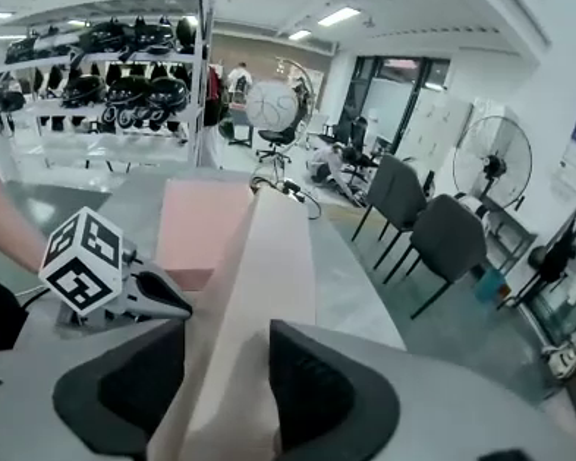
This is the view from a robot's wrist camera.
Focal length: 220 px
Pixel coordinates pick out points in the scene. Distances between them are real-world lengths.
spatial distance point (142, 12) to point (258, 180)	1992 millimeters
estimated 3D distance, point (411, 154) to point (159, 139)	3319 millimeters
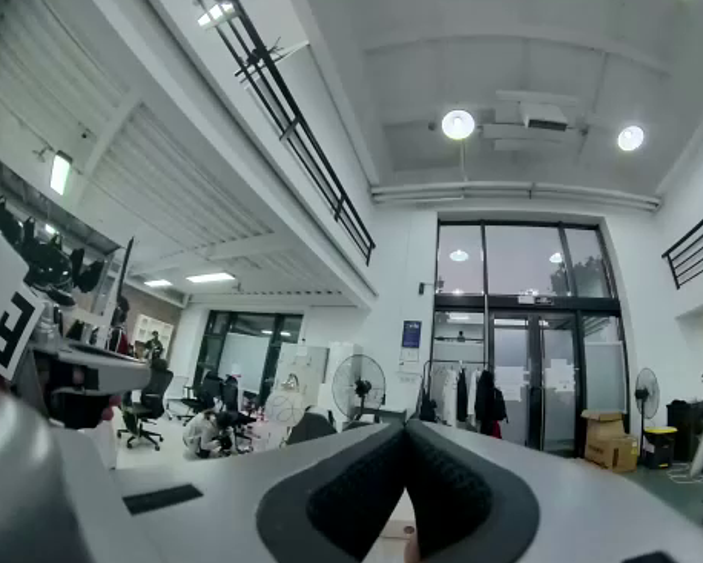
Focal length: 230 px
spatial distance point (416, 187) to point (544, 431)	4876 millimeters
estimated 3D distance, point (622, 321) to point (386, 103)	5877 millimeters
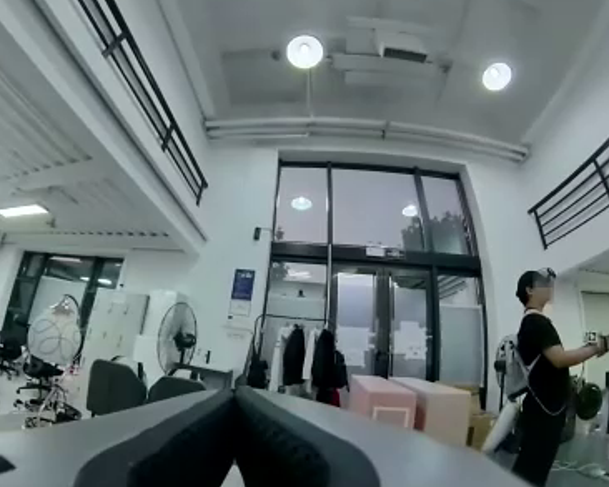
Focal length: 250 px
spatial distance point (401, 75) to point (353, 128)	1197 millimeters
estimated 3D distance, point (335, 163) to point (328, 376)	3695 millimeters
